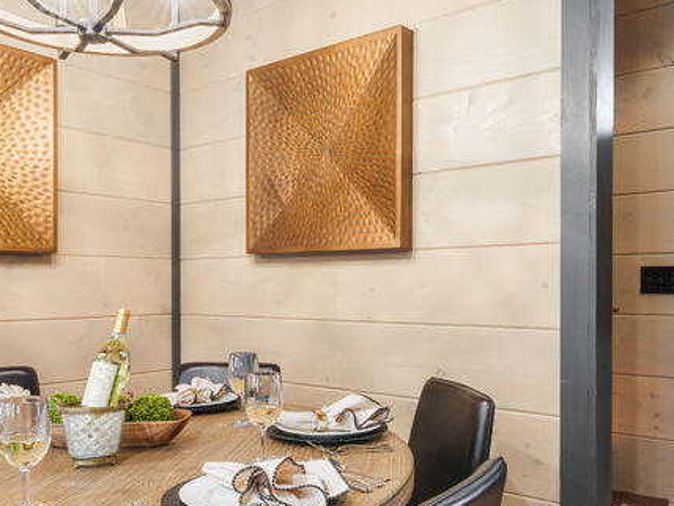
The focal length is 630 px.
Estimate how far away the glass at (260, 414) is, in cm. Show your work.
Edges: (262, 368), (265, 461)
True size: about 19.7 cm
Size in pixels = sqrt((265 - 262)^2 + (461 - 368)^2) = 93 px
Distance = focal length * true size / size in pixels = 630 * 19.7 / 93 = 133.5 cm
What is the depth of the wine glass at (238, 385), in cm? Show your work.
Edges: (241, 351), (241, 426)
True size: about 21.2 cm
Size in pixels = 426 - 351 = 75 px
Distance = focal length * true size / size in pixels = 630 * 21.2 / 75 = 178.1 cm
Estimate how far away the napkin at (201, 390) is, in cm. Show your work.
Edges: (168, 397), (231, 391)
True size: about 19.9 cm
Size in pixels = sqrt((231 - 168)^2 + (397 - 391)^2) = 63 px
Distance = focal length * true size / size in pixels = 630 * 19.9 / 63 = 199.0 cm
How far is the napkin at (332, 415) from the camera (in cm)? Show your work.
Edges: (277, 418), (389, 415)
True size: about 29.7 cm
Size in pixels = sqrt((389 - 277)^2 + (418 - 415)^2) = 112 px
Distance = focal length * true size / size in pixels = 630 * 29.7 / 112 = 167.1 cm
